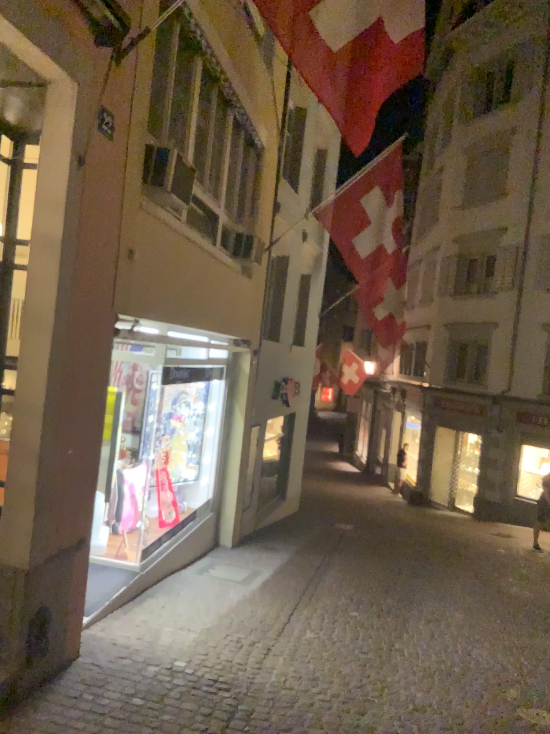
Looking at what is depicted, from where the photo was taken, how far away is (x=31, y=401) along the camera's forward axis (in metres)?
3.56

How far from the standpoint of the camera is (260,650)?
183 inches

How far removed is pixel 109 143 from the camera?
3859 mm

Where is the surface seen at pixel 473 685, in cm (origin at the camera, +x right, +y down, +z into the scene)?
(143, 235, 443)

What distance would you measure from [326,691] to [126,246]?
338 centimetres

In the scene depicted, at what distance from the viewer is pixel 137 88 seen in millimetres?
4191

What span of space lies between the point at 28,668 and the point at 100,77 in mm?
3519

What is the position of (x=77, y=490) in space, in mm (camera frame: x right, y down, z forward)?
(-1251, 834, 3910)

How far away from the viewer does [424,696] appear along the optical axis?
164 inches

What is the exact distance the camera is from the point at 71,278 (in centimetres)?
361

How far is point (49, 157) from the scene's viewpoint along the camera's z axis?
355 centimetres

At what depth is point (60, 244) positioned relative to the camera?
349cm

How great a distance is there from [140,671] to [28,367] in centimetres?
212

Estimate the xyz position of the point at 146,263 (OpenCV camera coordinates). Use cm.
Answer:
(-99, -73, 474)

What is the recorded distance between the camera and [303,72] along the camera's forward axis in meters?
3.64
